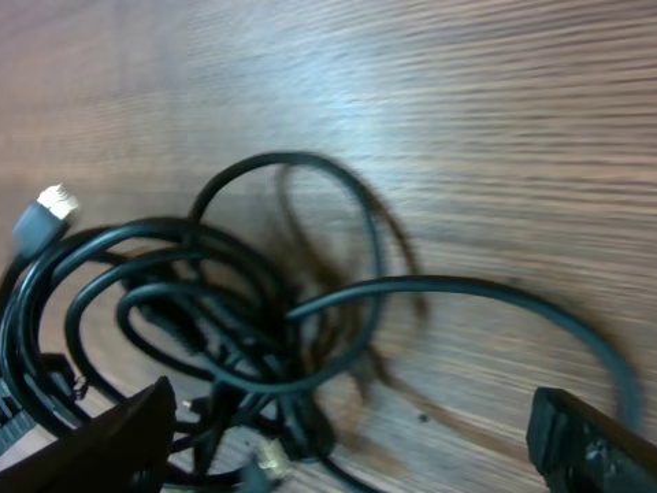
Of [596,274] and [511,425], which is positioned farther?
[511,425]

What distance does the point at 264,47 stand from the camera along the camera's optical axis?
0.621ft

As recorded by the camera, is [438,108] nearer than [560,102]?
No

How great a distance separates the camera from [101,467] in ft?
0.233

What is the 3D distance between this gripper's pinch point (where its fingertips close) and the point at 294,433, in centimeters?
12.0

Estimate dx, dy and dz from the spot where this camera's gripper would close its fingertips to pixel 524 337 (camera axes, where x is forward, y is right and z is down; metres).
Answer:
(0.053, 0.061, -0.003)

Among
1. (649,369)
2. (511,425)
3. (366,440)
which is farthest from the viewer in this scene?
(366,440)

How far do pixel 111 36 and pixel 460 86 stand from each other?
0.203m

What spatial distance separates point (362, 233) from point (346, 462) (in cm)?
11.0

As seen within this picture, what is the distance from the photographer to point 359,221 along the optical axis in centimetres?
17.8

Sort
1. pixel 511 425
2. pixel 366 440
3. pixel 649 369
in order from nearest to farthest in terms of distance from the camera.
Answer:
pixel 649 369, pixel 511 425, pixel 366 440

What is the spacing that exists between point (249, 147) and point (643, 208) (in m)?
0.155

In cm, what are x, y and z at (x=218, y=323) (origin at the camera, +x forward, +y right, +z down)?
(18.1, -4.4, 3.1)

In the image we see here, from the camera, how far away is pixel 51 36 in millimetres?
285

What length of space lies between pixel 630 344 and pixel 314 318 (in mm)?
122

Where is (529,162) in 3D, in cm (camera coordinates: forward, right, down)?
(13.6, 6.4, -2.7)

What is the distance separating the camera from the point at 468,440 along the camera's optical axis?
167 millimetres

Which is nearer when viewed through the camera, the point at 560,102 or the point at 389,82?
the point at 560,102

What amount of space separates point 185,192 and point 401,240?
126 mm

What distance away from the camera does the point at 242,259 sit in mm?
191

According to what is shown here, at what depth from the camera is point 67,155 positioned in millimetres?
300

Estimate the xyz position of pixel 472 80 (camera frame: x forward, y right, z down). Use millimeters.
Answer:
(142, 47, -54)

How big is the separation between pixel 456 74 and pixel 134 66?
0.179 meters

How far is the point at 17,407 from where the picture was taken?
0.644 ft

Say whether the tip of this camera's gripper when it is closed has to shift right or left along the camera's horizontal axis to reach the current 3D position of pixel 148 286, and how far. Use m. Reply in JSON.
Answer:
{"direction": "left", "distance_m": 0.076}

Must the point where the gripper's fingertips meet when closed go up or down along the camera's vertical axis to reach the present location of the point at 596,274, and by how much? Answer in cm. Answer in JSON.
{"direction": "up", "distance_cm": 2.6}

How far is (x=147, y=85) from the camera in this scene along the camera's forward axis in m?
0.239
